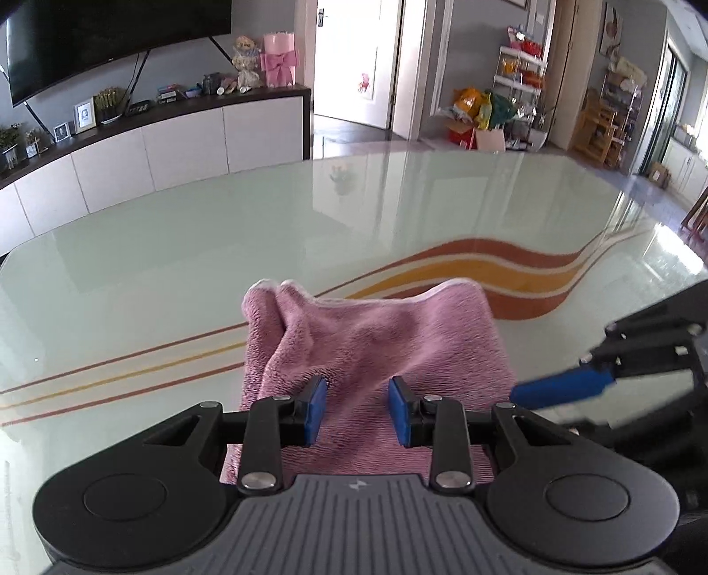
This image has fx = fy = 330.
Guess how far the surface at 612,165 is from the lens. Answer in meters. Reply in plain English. The distance between the lens and the surface at 612,165 is 2.668 meters.
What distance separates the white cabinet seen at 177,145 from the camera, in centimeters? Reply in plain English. Looking through the camera, the white cabinet seen at 177,145 is about 125.0 centimeters away.
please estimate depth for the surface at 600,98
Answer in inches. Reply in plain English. The surface at 600,98 sits 92.3 inches from the camera.
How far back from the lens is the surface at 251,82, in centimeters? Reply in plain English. The depth of the surface at 251,82 is 134.1 centimeters.
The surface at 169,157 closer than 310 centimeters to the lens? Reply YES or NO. YES
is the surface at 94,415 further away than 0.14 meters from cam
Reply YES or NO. YES
